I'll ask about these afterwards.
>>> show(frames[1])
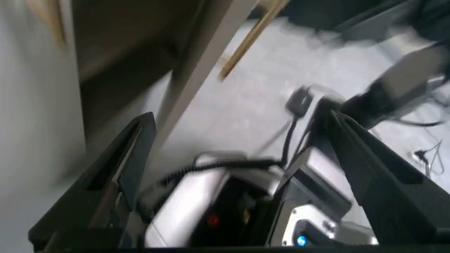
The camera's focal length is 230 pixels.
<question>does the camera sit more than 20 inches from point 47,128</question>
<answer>no</answer>
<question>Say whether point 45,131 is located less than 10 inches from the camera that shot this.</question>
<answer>no</answer>
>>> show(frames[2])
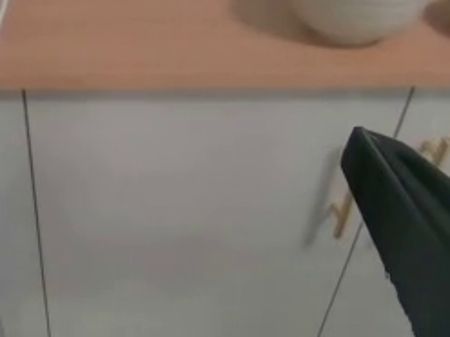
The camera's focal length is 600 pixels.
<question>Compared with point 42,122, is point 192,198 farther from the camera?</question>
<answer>yes</answer>
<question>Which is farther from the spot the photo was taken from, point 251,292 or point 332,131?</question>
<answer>point 251,292</answer>
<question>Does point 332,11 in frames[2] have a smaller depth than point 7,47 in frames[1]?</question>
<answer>no</answer>
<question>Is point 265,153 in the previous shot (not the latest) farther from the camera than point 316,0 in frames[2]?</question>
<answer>yes</answer>
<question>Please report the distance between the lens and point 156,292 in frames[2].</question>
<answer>around 31.0 inches</answer>
